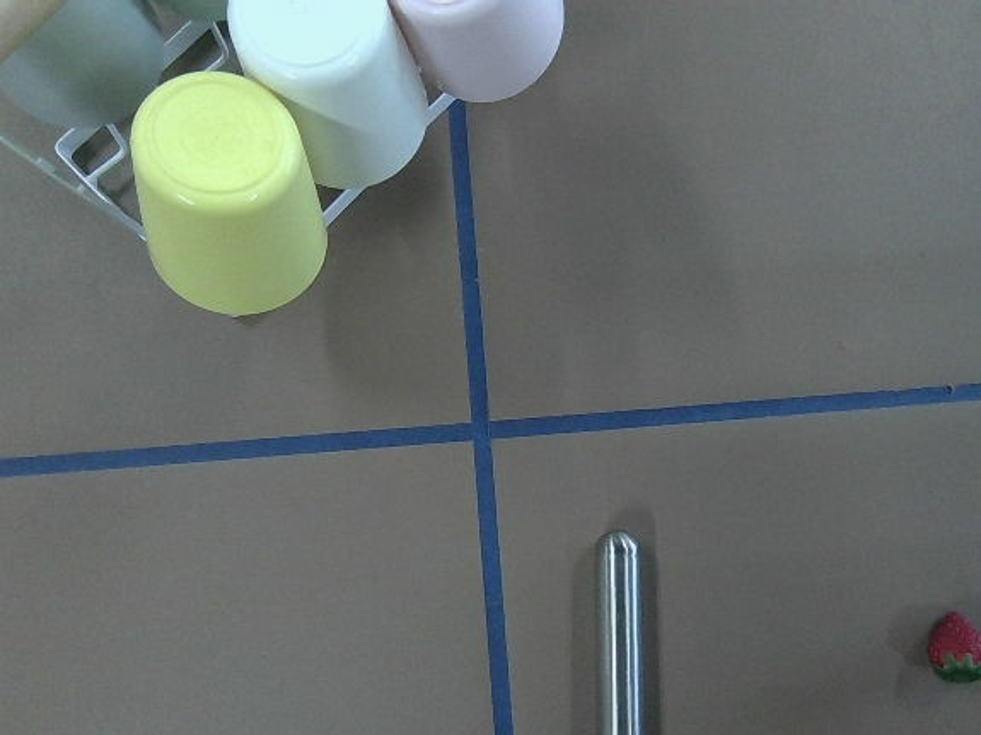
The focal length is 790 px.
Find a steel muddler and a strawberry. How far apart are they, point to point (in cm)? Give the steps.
Steel muddler: at (621, 684), depth ~ 41.2 cm
Strawberry: at (961, 648), depth ~ 41.1 cm
Gap in the image plane ~ 17.7 cm
Depth gap = 41.2 - 41.1 = 0.1 cm
Straight-line distance = sqrt(gap in the image plane**2 + depth gap**2) = sqrt(17.7**2 + 0.1**2) = 17.7 cm
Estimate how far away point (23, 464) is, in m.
0.419
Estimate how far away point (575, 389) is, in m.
0.436
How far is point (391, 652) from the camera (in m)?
0.420
